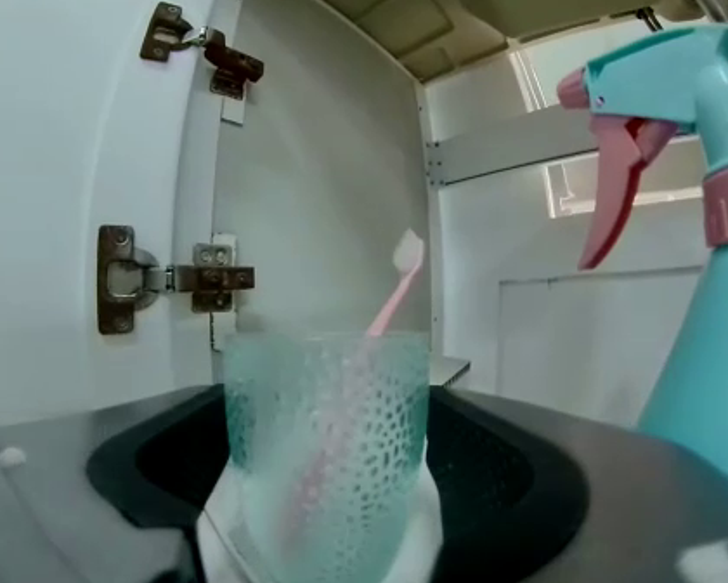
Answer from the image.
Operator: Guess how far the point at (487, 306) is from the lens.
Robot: 46.5 cm
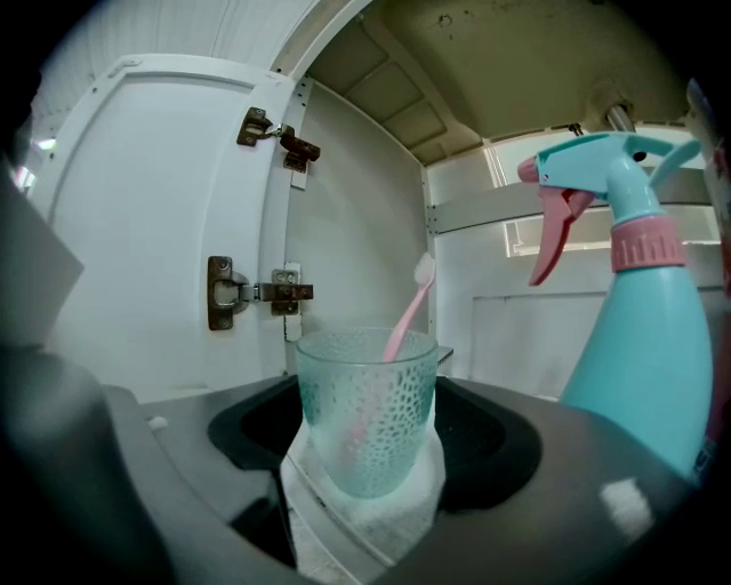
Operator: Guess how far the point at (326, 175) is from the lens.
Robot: 22.6 cm
